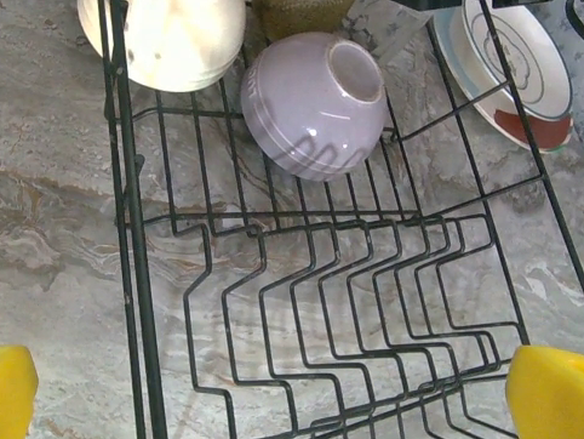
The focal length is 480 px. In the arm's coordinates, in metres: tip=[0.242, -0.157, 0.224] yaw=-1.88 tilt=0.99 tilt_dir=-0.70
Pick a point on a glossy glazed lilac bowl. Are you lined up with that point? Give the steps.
Glossy glazed lilac bowl: pixel (313, 91)
Going straight down, the gripper lands at: (77, 400)
Gap right in the image ≈ 0.104 m
Gap up in the image ≈ 0.188 m
Image right, in the arm's axes = (cos(yaw), sin(yaw)) = (cos(-1.88), sin(-1.88)) = (-0.304, -0.953)
Image up, in the arm's axes = (-sin(yaw), cos(yaw)) = (0.953, -0.304)
Move = gap right × image right + gap up × image up = 0.104 × (-0.304, -0.953) + 0.188 × (0.953, -0.304) = (0.148, -0.156) m
New position = tip + move = (0.242, -0.157) + (0.148, -0.156) = (0.390, -0.313) m
Length of the move = √(0.148² + (-0.156)²) = 0.215 m
Lined up (within 0.02 m)? 0.215 ≥ 0.02, so no
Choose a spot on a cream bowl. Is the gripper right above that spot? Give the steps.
Cream bowl: pixel (183, 30)
Going straight down, the gripper lands at: (77, 400)
Gap right in the image ≈ 0.015 m
Gap up in the image ≈ 0.205 m
Image right, in the arm's axes = (cos(yaw), sin(yaw)) = (cos(-1.88), sin(-1.88)) = (-0.304, -0.953)
Image up, in the arm's axes = (-sin(yaw), cos(yaw)) = (0.953, -0.304)
Move = gap right × image right + gap up × image up = 0.015 × (-0.304, -0.953) + 0.205 × (0.953, -0.304) = (0.191, -0.077) m
New position = tip + move = (0.242, -0.157) + (0.191, -0.077) = (0.433, -0.234) m
Length of the move = √(0.191² + (-0.077)²) = 0.206 m
Lined up (within 0.02 m)? 0.206 ≥ 0.02, so no
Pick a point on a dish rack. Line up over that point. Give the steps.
Dish rack: pixel (324, 279)
Going straight down, the gripper lands at: (77, 400)
Gap right in the image ≈ 0.169 m
Gap up in the image ≈ 0.091 m
Image right, in the arm's axes = (cos(yaw), sin(yaw)) = (cos(-1.88), sin(-1.88)) = (-0.304, -0.953)
Image up, in the arm's axes = (-sin(yaw), cos(yaw)) = (0.953, -0.304)
Move = gap right × image right + gap up × image up = 0.169 × (-0.304, -0.953) + 0.091 × (0.953, -0.304) = (0.035, -0.189) m
New position = tip + move = (0.242, -0.157) + (0.035, -0.189) = (0.277, -0.346) m
Length of the move = √(0.035² + (-0.189)²) = 0.192 m
Lined up before the move (within 0.02 m)? 0.192 ≥ 0.02, so no
